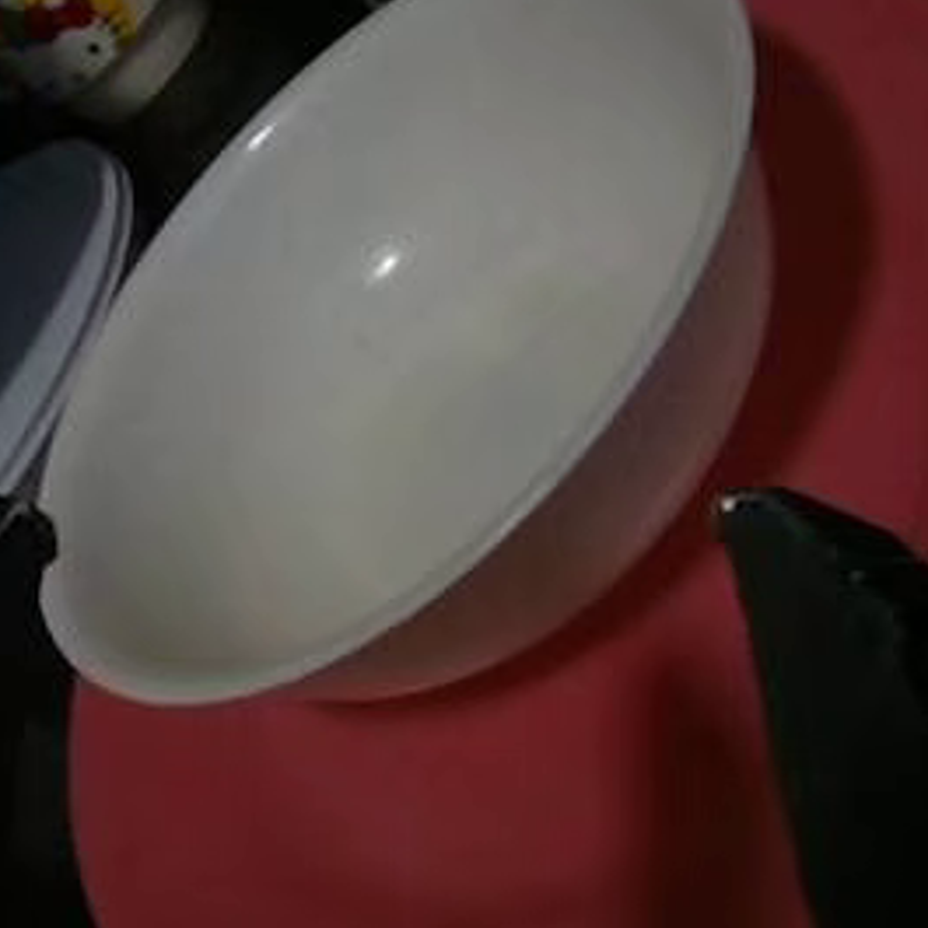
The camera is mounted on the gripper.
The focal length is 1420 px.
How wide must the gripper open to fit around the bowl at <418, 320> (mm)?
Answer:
Maybe 129 millimeters.
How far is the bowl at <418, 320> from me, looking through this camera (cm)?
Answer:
26.8 centimeters.
